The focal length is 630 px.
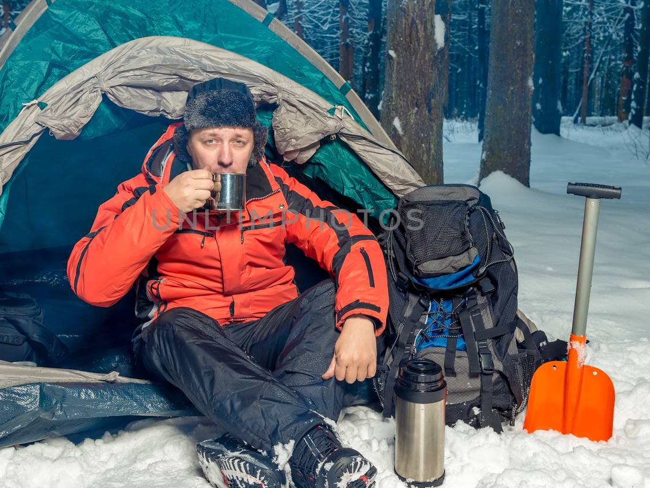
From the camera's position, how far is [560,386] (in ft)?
7.25

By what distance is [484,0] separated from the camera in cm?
1508

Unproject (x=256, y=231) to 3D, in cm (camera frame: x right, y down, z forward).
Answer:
(-25, -5, 226)

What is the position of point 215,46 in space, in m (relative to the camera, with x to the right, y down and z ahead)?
(-0.47, -0.84, 2.63)

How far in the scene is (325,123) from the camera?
2.56 meters

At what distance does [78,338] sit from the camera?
2889 mm

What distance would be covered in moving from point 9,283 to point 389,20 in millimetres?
2888

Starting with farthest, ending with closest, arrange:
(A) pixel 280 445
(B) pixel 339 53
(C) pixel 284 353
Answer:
1. (B) pixel 339 53
2. (C) pixel 284 353
3. (A) pixel 280 445

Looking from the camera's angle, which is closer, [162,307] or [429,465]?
[429,465]

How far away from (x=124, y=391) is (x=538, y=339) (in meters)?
1.57

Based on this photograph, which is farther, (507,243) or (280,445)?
(507,243)

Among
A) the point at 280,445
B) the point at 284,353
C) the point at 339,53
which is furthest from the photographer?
the point at 339,53

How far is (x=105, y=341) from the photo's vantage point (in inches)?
113

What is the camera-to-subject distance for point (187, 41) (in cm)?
249

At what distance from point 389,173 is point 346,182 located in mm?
263

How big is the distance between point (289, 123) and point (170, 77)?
20.6 inches

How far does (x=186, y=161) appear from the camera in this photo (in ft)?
7.55

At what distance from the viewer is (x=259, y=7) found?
316 centimetres

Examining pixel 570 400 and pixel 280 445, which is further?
pixel 570 400

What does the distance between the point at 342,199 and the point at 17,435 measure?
5.47ft

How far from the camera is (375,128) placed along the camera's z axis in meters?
2.89

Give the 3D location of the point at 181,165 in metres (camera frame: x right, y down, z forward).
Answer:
(-0.54, -0.29, 2.29)

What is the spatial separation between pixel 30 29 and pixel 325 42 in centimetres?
2521
